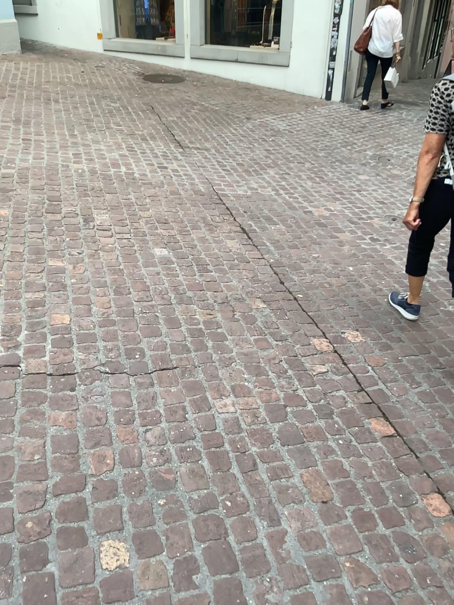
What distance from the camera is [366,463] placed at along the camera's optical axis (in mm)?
1911

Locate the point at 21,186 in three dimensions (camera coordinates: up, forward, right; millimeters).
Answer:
(811, 3740, -1520)

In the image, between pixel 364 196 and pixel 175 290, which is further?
pixel 364 196

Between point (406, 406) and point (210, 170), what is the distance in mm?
3109

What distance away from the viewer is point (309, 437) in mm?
1987

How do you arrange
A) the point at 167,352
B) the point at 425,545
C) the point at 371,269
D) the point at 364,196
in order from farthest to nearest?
the point at 364,196 > the point at 371,269 > the point at 167,352 > the point at 425,545

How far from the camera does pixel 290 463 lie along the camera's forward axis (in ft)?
6.09

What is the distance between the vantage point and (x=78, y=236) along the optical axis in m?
3.17

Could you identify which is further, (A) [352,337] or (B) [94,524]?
(A) [352,337]

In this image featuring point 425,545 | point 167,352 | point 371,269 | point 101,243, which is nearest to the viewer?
point 425,545

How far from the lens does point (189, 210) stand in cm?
381

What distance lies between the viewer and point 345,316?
281 cm

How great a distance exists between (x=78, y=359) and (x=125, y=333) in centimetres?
28

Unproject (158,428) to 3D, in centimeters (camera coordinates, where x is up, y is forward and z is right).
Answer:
(-50, 192, -26)

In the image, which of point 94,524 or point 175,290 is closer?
point 94,524

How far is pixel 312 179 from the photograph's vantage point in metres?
4.83

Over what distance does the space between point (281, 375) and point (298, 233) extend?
1.67 m

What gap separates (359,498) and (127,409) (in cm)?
92

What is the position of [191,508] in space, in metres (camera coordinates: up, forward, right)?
(-0.69, 1.64, -0.11)

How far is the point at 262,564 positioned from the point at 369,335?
1458 millimetres

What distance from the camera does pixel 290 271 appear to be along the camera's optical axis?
10.5 feet

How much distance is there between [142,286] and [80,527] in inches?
57.2

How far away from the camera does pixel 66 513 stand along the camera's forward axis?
5.10ft
